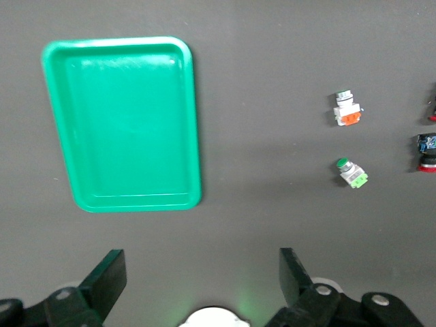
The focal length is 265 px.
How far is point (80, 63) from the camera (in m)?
0.490
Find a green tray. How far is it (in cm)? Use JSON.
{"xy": [126, 123], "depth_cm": 52.5}
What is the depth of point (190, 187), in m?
0.551
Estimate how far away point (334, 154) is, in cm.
54.6
